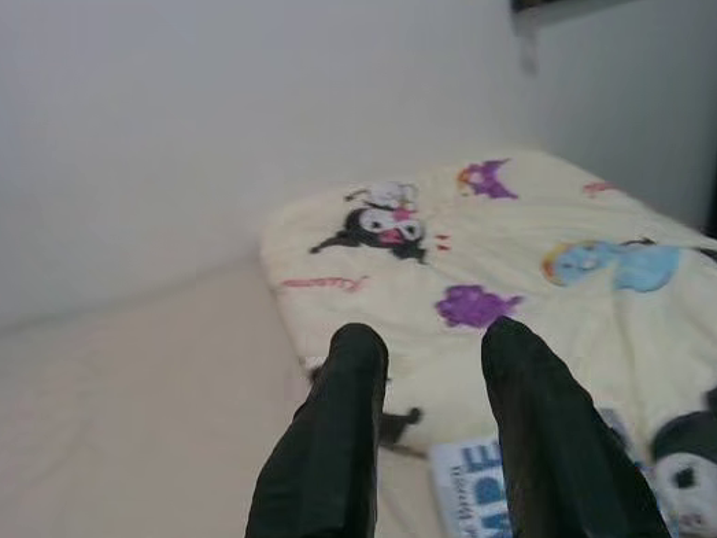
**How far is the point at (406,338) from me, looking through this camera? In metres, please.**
About 0.741 m

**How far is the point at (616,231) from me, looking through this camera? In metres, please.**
About 0.876 m

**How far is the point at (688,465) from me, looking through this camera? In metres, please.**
About 0.482 m

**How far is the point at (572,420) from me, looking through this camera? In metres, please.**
About 0.073 m

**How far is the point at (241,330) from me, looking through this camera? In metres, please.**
About 0.898 m

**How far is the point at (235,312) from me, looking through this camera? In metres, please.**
About 0.943 m

